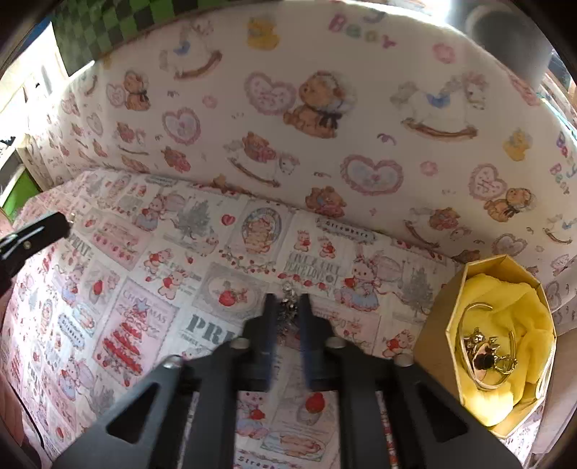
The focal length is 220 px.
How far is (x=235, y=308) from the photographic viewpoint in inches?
4.99

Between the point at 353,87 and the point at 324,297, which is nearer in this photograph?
the point at 353,87

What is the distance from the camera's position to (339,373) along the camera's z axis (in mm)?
66

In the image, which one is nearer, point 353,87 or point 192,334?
point 353,87

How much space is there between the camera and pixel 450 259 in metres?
0.14

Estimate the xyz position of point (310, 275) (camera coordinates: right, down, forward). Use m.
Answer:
(0.014, 0.020, 0.136)

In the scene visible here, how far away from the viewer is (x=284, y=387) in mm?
102

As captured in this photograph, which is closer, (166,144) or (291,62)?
(291,62)

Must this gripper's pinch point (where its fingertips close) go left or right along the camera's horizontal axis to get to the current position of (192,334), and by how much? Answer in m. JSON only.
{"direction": "left", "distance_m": 0.059}

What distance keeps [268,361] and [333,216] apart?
113mm

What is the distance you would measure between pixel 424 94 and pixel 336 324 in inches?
5.08

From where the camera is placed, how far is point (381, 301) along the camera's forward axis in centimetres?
13.0

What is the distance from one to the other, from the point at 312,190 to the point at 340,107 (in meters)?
0.06

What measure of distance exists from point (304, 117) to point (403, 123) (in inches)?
1.96

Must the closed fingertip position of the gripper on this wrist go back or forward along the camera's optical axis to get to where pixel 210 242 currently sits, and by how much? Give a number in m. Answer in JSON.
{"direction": "forward", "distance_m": 0.020}

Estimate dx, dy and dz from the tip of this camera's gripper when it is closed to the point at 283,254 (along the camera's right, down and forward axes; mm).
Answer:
(-4, -29, 16)

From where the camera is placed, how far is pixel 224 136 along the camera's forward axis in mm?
126

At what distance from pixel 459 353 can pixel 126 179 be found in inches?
12.57

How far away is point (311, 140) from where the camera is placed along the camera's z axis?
111mm

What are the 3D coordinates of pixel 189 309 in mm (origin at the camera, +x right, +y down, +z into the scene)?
(-61, 42, 125)

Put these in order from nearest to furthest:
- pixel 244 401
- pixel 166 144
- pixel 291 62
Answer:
pixel 291 62
pixel 244 401
pixel 166 144

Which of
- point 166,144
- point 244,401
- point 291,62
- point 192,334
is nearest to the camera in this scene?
point 291,62

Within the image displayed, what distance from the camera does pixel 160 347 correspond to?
0.11 m

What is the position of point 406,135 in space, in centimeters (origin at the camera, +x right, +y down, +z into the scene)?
(5.8, -5.2, 8.7)

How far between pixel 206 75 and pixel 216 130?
39mm

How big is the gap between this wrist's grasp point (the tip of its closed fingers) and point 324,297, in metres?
0.02

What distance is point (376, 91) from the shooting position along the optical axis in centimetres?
7.5
